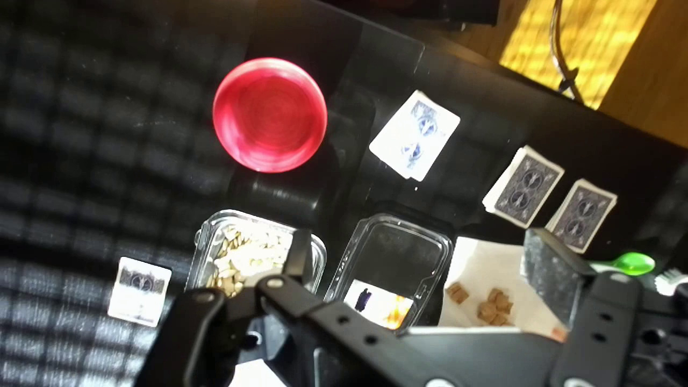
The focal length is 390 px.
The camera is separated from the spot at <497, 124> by 48.8 cm.
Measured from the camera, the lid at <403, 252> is 52.7 cm away.
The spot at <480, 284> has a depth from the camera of 54.4 cm.
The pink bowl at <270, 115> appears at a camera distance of 47.1 cm.
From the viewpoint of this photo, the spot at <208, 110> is 46.9 cm away.
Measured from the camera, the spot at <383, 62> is 46.3 cm away.
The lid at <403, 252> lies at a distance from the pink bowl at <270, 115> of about 24.6 cm.
